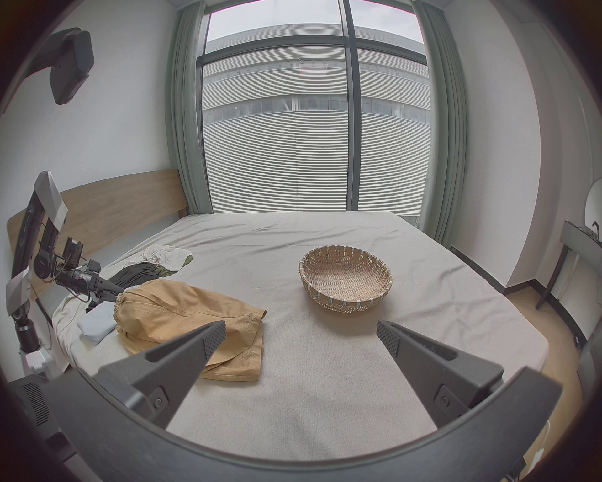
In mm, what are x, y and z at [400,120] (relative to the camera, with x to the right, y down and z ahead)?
(861, -1039, 1059)

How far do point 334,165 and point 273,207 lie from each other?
0.682 meters

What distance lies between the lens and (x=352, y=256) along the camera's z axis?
22.71 inches

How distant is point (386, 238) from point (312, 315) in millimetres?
649

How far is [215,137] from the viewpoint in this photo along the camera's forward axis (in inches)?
50.26

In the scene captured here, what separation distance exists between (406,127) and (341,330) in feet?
5.337

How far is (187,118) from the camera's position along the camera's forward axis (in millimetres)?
1030

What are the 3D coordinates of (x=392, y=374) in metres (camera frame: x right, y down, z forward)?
(0.183, 0.262, 0.238)

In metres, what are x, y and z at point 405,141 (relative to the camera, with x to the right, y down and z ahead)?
(0.911, -0.868, 1.126)

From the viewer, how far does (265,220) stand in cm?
117.9

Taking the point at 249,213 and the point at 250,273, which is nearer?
the point at 250,273

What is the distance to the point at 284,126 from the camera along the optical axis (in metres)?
1.241

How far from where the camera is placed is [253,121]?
122.2 cm

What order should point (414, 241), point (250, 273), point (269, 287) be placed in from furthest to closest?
point (414, 241)
point (250, 273)
point (269, 287)

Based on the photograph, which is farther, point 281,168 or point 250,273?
point 281,168

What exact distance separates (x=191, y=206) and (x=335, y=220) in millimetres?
1372

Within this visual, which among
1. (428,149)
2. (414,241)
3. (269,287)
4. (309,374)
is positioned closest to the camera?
(309,374)

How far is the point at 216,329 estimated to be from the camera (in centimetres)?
8.1

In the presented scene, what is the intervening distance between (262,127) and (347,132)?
2.470 ft

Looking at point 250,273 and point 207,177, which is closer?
point 250,273

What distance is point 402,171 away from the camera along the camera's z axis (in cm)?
123.1

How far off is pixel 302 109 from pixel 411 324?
5.309 feet

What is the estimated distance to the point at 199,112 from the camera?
3.724 feet
